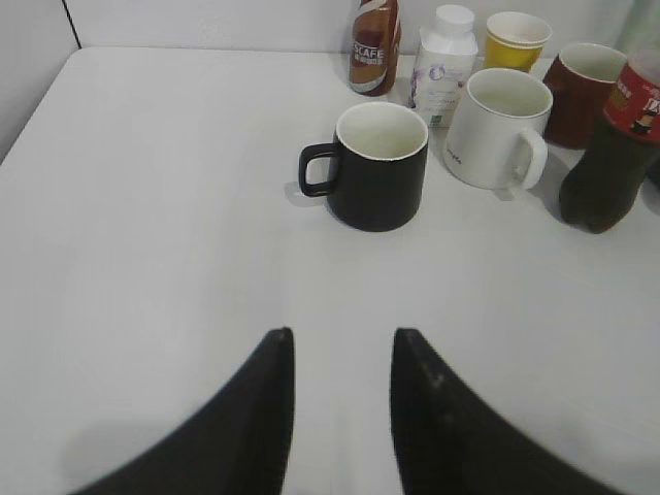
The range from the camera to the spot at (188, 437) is 2.9 inches.
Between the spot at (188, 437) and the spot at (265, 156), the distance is 18.6 inches.
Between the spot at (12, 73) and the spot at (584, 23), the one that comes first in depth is the spot at (12, 73).
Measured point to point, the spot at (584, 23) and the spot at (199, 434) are 29.9 inches apart.
